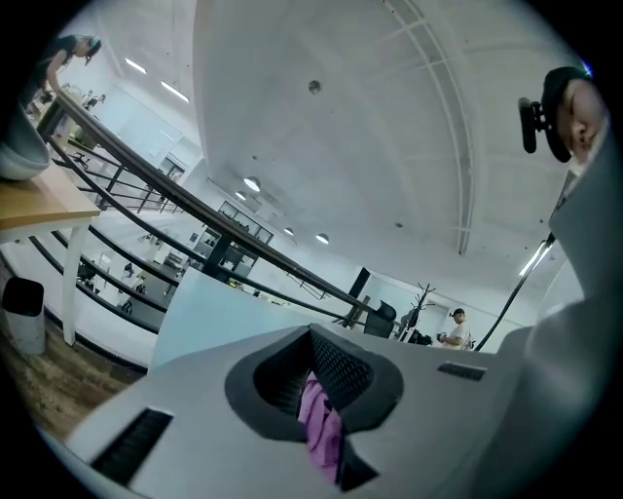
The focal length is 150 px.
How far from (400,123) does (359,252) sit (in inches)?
155.71

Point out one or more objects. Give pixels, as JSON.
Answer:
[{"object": "purple cloth", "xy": [321, 428]}]

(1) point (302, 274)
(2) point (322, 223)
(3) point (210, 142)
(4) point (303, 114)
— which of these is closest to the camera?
(1) point (302, 274)

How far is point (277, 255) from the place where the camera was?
841 millimetres

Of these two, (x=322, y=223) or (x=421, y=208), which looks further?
(x=322, y=223)

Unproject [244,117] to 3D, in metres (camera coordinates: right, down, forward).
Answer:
(-1.453, -2.871, 2.411)

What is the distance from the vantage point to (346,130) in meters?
2.20

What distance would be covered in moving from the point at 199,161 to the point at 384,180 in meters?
4.97

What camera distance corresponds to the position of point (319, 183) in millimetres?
3844

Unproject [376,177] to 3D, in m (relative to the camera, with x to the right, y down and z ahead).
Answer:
(1.384, -1.530, 2.839)

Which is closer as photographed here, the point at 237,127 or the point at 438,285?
the point at 237,127

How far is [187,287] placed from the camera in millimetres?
396

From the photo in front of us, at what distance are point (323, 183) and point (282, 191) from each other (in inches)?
69.41

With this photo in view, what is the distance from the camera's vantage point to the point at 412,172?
2.29 metres

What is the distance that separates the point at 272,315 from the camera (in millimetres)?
653

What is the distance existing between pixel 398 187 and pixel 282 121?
281.7cm

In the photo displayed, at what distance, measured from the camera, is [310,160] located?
10.626 ft

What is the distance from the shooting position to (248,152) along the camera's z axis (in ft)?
12.05
